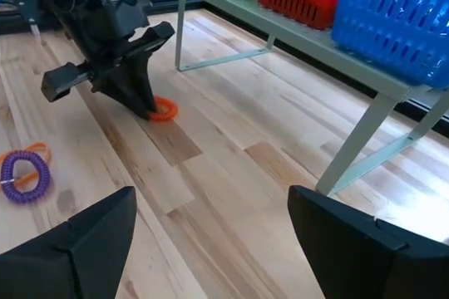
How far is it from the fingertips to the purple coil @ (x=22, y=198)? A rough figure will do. 22 centimetres
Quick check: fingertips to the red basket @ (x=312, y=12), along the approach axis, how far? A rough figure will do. 18 centimetres
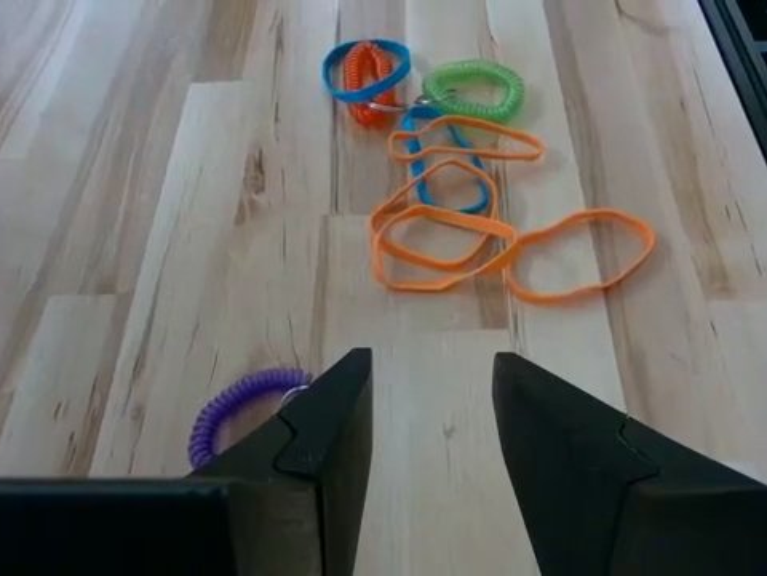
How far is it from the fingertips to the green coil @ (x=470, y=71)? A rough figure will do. 24 centimetres
